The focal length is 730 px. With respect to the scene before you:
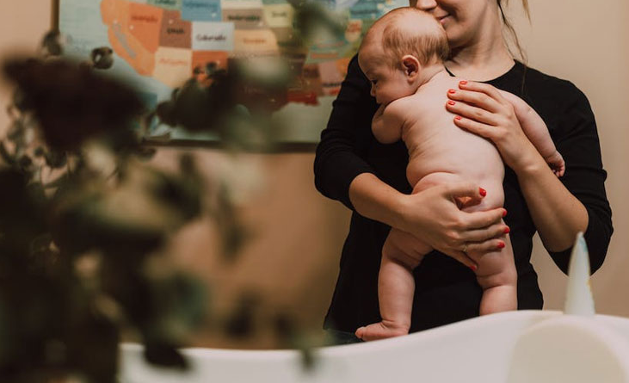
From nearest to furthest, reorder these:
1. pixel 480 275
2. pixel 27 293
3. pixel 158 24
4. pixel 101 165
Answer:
pixel 27 293, pixel 101 165, pixel 480 275, pixel 158 24

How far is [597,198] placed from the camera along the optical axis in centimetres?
153

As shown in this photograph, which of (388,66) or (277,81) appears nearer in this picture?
(277,81)

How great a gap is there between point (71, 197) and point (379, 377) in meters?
0.69

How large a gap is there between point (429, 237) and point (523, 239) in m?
0.29

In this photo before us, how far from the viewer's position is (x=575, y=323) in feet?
3.03

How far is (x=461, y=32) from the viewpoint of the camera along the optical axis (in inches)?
60.4

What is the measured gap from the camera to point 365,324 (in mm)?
1544

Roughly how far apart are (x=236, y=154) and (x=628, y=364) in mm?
660

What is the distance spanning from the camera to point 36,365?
0.28m

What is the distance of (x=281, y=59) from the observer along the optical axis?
0.32 metres

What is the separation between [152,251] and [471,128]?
1.23 metres

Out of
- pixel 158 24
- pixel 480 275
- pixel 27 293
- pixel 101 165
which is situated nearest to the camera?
pixel 27 293

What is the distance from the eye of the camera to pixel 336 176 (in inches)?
57.5

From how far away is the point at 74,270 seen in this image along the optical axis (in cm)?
29

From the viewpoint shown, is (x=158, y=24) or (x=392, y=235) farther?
(x=158, y=24)

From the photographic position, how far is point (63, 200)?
0.30 meters

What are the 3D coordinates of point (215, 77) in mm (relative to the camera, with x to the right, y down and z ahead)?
(-43, -50, 317)

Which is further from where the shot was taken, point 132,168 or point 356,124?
point 356,124

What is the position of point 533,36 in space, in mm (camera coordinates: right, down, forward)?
(627, -445, 2084)

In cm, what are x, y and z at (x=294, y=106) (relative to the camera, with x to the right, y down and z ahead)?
(-5, -22, 190)

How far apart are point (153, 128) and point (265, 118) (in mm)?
99

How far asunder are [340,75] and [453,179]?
652 mm
